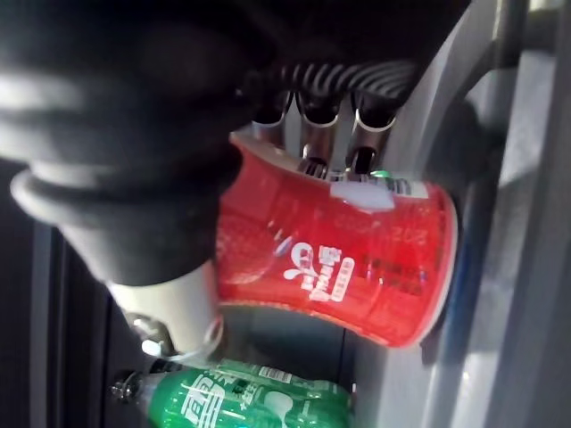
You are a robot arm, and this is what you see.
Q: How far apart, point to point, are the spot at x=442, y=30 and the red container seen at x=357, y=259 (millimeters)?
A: 65 millimeters
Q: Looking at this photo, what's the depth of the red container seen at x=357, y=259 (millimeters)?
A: 91 millimeters
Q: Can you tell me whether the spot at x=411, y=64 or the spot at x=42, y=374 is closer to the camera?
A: the spot at x=411, y=64
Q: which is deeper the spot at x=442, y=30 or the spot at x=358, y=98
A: the spot at x=358, y=98
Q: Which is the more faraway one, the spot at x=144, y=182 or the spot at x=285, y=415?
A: the spot at x=285, y=415
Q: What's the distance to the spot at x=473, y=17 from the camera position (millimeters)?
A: 103 millimeters
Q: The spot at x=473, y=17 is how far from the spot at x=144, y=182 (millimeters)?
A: 134 millimeters
